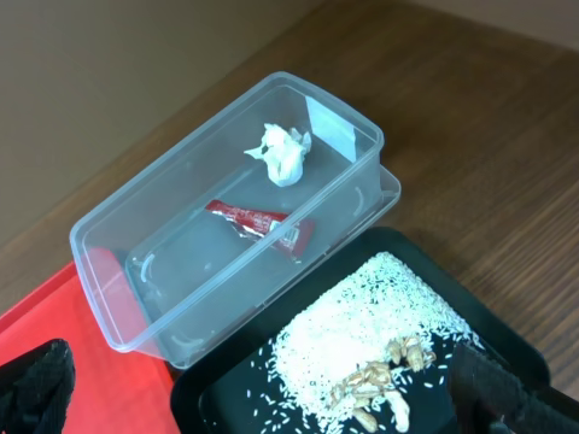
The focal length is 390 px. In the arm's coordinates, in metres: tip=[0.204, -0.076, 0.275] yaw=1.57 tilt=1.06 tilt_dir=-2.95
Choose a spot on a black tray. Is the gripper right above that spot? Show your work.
Black tray: at (211, 404)
Where the gripper would land: below the picture
Error right in the picture ≈ -0.148 m
Error up in the picture ≈ 0.038 m
Picture right, in the arm's axes = (cos(yaw), sin(yaw)) = (cos(1.57), sin(1.57)) = (0.001, 1.000)
Picture up, in the arm's axes = (-sin(yaw), cos(yaw)) = (-1.000, 0.001)
Move = error right * picture right + error up * picture up = -0.148 * (0.001, 1.000) + 0.038 * (-1.000, 0.001) = (-0.038, -0.148) m
New position = tip + move = (0.204, -0.076) + (-0.038, -0.148) = (0.166, -0.224) m
Length of the move = sqrt((-0.038)^2 + (-0.148)^2) = 0.153 m
Lined up (within 0.02 m)? 0.153 >= 0.02, so no
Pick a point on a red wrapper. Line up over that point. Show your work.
Red wrapper: at (255, 223)
Where the gripper would land: below the picture
Error right in the picture ≈ -0.100 m
Error up in the picture ≈ 0.225 m
Picture right, in the arm's axes = (cos(yaw), sin(yaw)) = (cos(1.57), sin(1.57)) = (0.001, 1.000)
Picture up, in the arm's axes = (-sin(yaw), cos(yaw)) = (-1.000, 0.001)
Move = error right * picture right + error up * picture up = -0.100 * (0.001, 1.000) + 0.225 * (-1.000, 0.001) = (-0.225, -0.100) m
New position = tip + move = (0.204, -0.076) + (-0.225, -0.100) = (-0.021, -0.176) m
Length of the move = sqrt((-0.225)^2 + (-0.100)^2) = 0.246 m
Lined up to begin with (within 0.02 m)? 0.246 >= 0.02, so no
